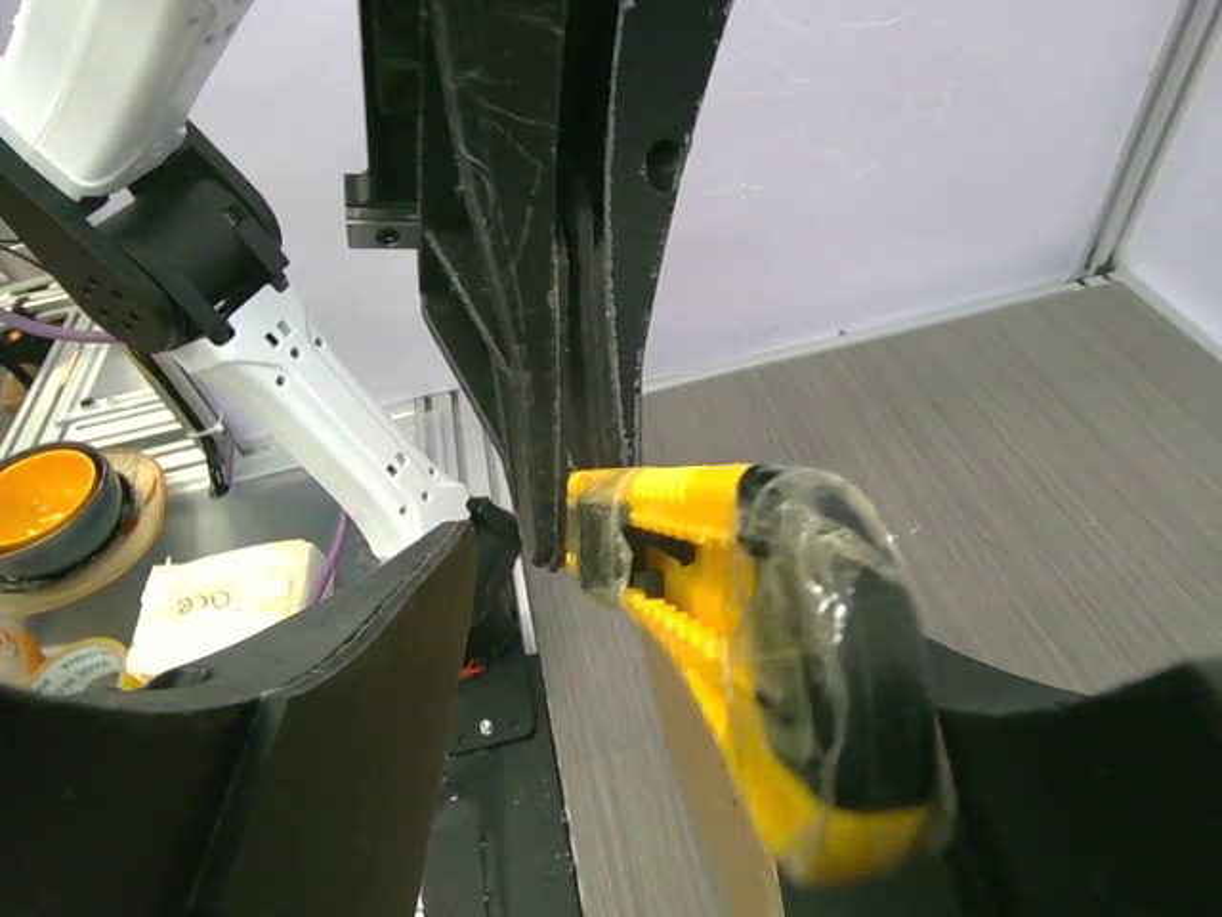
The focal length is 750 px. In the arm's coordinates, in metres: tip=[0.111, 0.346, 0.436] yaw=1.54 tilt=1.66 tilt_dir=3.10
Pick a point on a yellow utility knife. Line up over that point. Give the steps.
Yellow utility knife: pixel (804, 558)
Spot straight below the gripper: (599, 548)
Offset right in the picture: about 0.028 m
Offset up in the picture: about -0.055 m
Picture right, in the arm's axes = (cos(yaw), sin(yaw)) = (cos(1.54), sin(1.54)) = (0.031, 1.000)
Picture up, in the arm's axes = (-sin(yaw), cos(yaw)) = (-1.000, 0.031)
Move = offset right * picture right + offset up * picture up = 0.028 * (0.031, 1.000) + (-0.055) * (-1.000, 0.031) = (0.056, 0.026) m
New position = tip + move = (0.111, 0.346) + (0.056, 0.026) = (0.167, 0.372) m
Length of the move = sqrt(0.056^2 + 0.026^2) = 0.062 m
Lined up already (within 0.02 m)? 0.062 >= 0.02, so no
